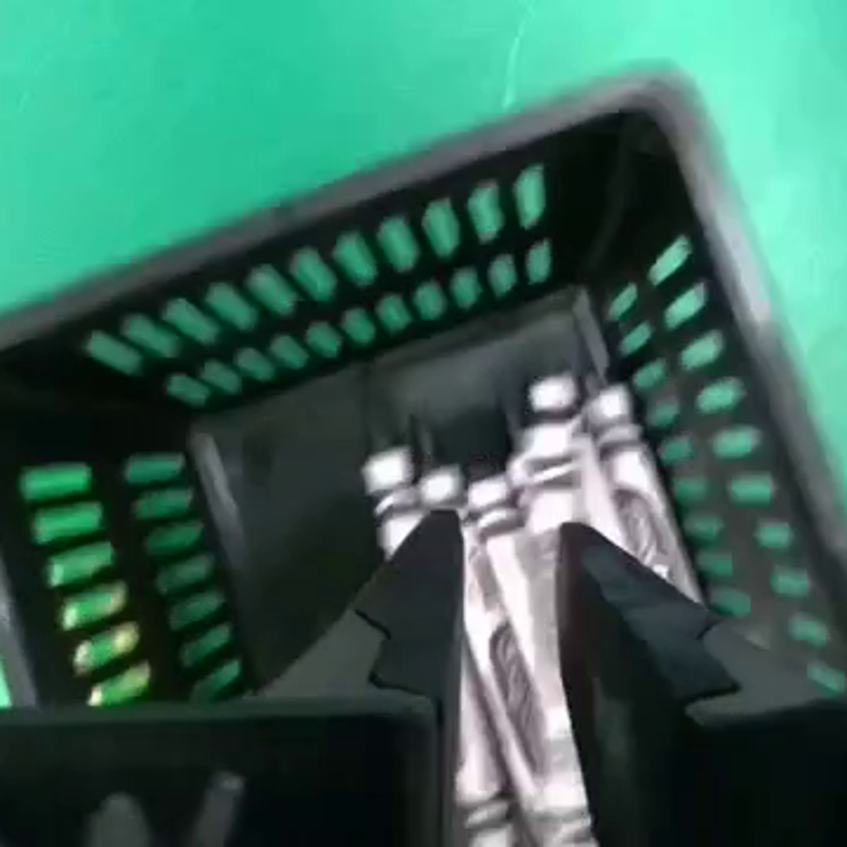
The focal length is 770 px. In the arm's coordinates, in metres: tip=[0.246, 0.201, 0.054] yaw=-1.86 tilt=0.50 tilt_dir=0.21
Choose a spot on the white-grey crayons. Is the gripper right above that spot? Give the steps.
White-grey crayons: at (561, 471)
Spot straight below the gripper: (550, 535)
Gap right in the image: about 0.004 m
Gap up in the image: about 0.013 m
Image right, in the arm's axes = (cos(yaw), sin(yaw)) = (cos(-1.86), sin(-1.86)) = (-0.285, -0.958)
Image up, in the arm's axes = (-sin(yaw), cos(yaw)) = (0.958, -0.285)
Move = gap right * image right + gap up * image up = 0.004 * (-0.285, -0.958) + 0.013 * (0.958, -0.285) = (0.011, -0.008) m
Goal = tip + move = (0.246, 0.201) + (0.011, -0.008) = (0.257, 0.193) m
Length of the move = sqrt(0.011^2 + (-0.008)^2) = 0.014 m
Lined up (within 0.02 m)? 0.014 < 0.02, so yes
